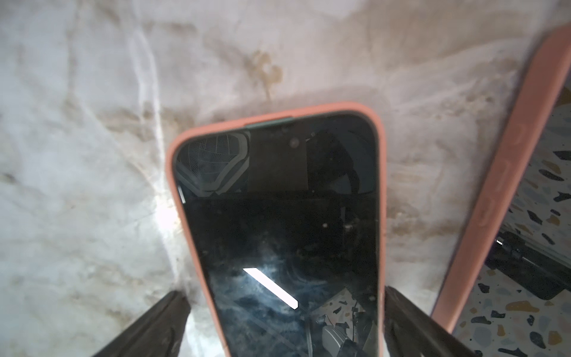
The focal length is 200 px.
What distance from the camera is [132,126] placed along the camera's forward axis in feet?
0.24

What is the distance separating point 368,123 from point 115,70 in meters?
0.09

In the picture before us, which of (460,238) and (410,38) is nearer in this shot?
(410,38)

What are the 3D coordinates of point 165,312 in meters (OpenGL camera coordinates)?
(-0.046, -0.047, -0.080)

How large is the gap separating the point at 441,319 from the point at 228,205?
11.3 cm

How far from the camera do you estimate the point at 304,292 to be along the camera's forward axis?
0.299 feet

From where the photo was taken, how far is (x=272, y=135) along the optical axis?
2.87 inches

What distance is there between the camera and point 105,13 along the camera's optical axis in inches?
2.45

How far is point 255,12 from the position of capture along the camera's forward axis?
0.06 metres

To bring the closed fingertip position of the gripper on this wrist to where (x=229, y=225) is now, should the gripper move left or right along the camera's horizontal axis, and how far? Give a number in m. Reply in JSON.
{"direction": "left", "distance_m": 0.022}

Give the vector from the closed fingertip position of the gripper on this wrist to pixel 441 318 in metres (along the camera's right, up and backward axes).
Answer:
(0.077, -0.009, -0.001)

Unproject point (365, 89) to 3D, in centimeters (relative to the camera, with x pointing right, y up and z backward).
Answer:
(2.9, 3.2, -7.1)

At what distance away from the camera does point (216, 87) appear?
0.07 m

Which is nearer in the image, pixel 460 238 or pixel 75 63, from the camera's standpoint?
pixel 75 63

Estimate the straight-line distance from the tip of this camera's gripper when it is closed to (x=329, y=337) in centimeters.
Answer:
3.0

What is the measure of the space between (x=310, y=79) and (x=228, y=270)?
7.9cm

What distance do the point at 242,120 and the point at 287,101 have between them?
0.02 m

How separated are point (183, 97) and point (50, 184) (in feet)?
0.21

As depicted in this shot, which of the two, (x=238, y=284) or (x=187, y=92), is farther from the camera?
(x=238, y=284)

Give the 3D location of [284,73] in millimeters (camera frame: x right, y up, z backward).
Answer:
(1, 36, -69)

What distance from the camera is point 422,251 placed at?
9.1cm

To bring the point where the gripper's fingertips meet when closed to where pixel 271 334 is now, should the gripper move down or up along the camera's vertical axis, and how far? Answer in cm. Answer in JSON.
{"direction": "down", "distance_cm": 1.8}

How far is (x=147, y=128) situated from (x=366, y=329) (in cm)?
12.5

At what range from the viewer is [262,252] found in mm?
85

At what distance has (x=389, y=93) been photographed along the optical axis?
0.07m
